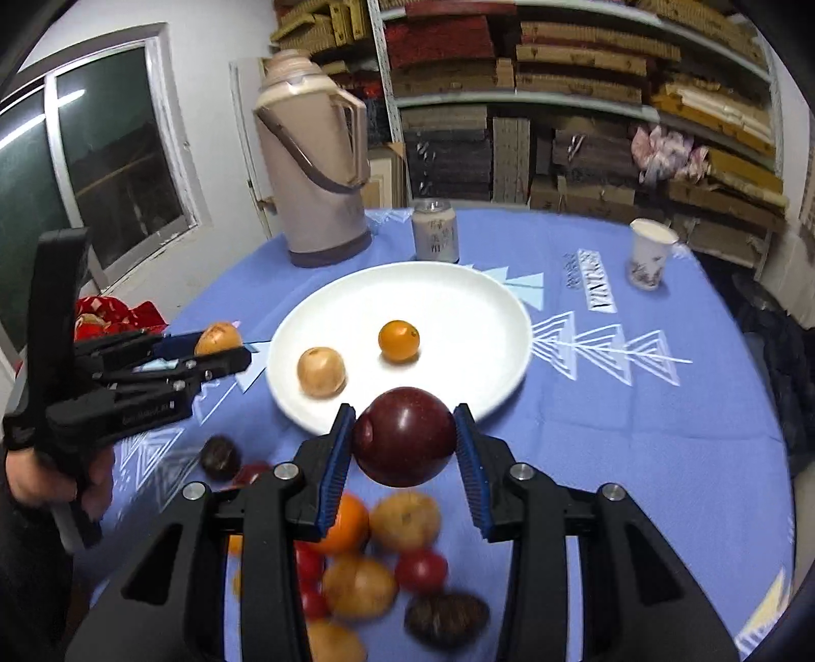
With y measured upward from the image's bottom edge, which of the small orange fruit near x=399, y=340 or the dark red plum comes first when sorting by y ascending?
the dark red plum
If the photo were rotated 90 degrees clockwise, which would be further right: the small orange fruit near x=399, y=340 or the dark red plum?
the small orange fruit
